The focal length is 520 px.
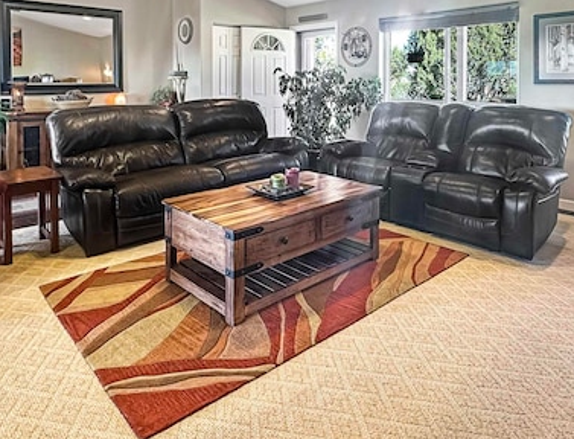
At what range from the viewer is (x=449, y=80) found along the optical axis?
6.13m

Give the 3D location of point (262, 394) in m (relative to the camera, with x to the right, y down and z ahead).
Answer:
(-0.10, 0.73, 2.26)

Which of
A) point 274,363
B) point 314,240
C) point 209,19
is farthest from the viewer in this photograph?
point 209,19

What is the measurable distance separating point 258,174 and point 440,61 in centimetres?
296

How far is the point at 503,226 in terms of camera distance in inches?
149

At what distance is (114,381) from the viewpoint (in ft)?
7.66

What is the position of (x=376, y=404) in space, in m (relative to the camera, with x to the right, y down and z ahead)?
(0.37, 0.75, 2.17)

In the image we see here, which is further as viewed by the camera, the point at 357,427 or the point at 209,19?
the point at 209,19

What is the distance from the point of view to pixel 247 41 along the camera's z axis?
7.40 metres

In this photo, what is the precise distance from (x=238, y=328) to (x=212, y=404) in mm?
622

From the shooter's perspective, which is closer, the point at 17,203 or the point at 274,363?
the point at 274,363

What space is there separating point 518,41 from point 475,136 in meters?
1.53

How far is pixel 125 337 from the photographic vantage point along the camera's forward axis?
2719mm

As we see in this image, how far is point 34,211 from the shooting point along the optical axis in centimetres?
519

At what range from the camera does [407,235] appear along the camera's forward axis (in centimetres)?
436

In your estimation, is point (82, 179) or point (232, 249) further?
point (82, 179)

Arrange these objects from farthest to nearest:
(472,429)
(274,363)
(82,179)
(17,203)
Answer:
(17,203), (82,179), (274,363), (472,429)

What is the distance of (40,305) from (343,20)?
18.3ft

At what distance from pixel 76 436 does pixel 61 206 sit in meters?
2.75

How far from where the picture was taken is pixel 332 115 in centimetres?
654

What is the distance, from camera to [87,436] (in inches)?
79.1

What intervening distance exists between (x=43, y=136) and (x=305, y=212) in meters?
4.23

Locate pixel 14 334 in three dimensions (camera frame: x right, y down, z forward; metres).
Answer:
(-1.39, 0.58, 2.77)
